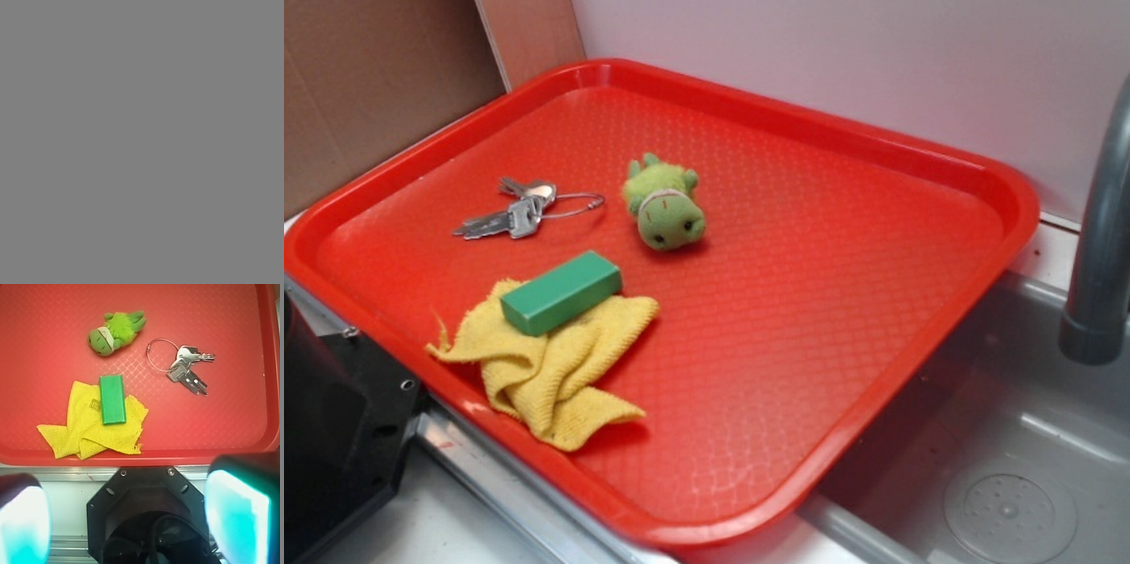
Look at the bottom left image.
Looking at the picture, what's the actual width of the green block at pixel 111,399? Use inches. Just about 1.1 in.
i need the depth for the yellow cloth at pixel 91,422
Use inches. Its depth is about 10.5 in.
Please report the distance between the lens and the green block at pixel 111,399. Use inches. About 10.3 in from the camera.
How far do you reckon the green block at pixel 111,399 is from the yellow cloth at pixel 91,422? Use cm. Just about 3.8 cm.
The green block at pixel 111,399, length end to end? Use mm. It's about 59 mm long.
